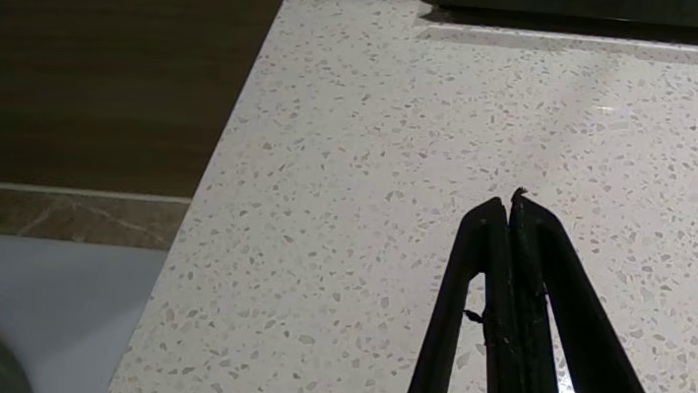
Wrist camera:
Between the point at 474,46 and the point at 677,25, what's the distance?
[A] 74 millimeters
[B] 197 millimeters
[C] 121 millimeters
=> [C]
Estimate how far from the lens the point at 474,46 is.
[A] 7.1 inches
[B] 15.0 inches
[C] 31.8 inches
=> [B]
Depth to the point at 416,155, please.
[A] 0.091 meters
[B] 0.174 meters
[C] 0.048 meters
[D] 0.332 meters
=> [D]
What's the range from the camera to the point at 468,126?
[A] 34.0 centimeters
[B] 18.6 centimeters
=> [A]
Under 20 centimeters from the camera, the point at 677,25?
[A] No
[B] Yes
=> [A]
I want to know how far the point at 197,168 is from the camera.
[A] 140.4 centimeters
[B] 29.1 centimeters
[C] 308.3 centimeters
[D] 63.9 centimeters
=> [D]
